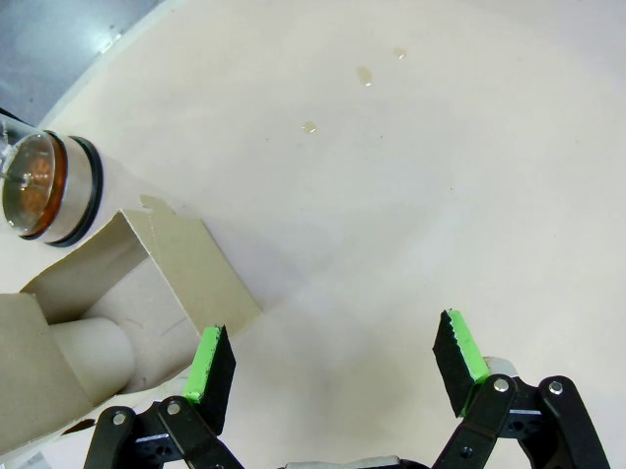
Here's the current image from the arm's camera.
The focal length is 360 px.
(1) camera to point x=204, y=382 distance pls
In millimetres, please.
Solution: 101 millimetres
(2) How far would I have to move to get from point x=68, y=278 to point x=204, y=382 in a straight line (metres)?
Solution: 0.157 metres
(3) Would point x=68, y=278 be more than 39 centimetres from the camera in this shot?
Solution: no
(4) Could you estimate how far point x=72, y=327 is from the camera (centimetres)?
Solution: 20.4 centimetres
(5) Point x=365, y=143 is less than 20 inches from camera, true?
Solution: yes
